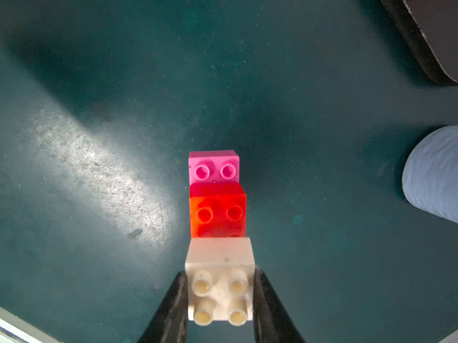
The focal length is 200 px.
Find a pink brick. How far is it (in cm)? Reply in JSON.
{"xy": [214, 166], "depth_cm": 12.3}
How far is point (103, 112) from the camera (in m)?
0.202
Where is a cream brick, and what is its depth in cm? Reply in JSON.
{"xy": [220, 267], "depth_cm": 8.7}
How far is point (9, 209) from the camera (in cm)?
21.6
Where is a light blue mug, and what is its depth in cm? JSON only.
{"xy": [446, 176], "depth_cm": 20.4}
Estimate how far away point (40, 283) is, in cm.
24.3
